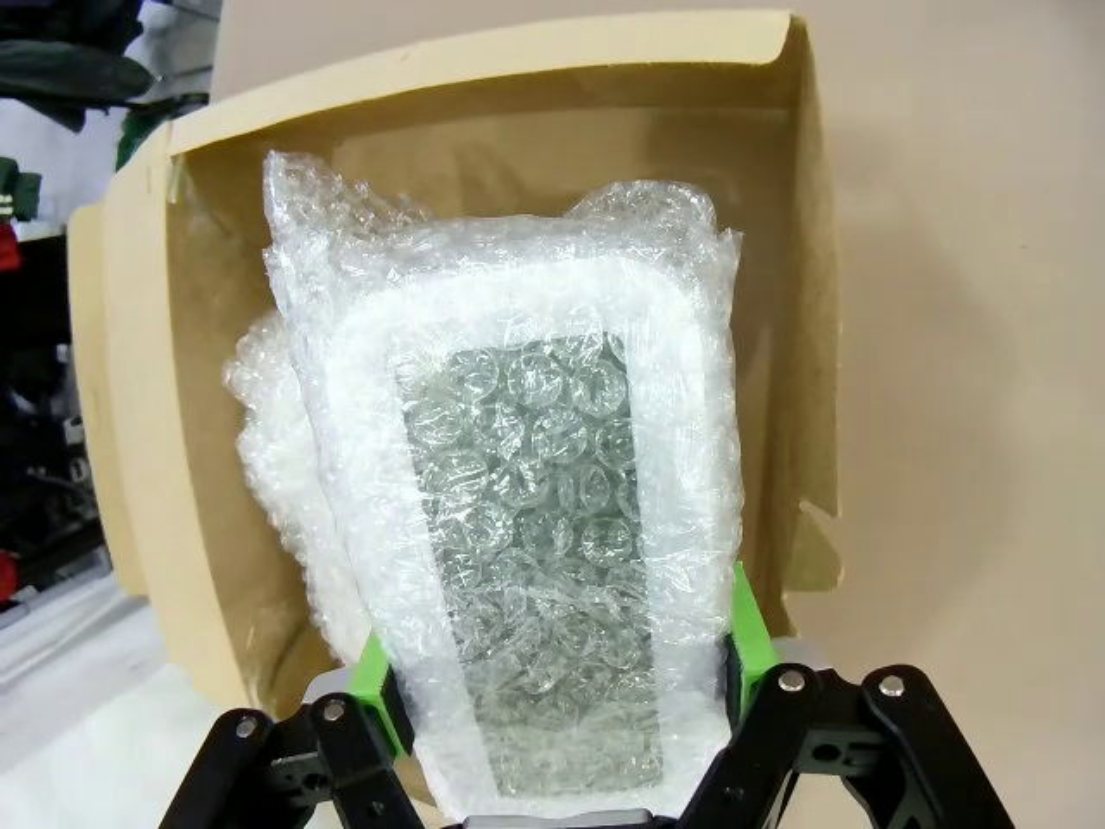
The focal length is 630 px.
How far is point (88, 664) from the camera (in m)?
1.05
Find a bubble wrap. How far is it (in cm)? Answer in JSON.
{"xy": [515, 379], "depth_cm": 10.1}
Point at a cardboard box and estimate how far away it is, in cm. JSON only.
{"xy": [520, 120], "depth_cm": 20.4}
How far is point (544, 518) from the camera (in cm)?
10.7
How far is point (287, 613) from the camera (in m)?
0.23
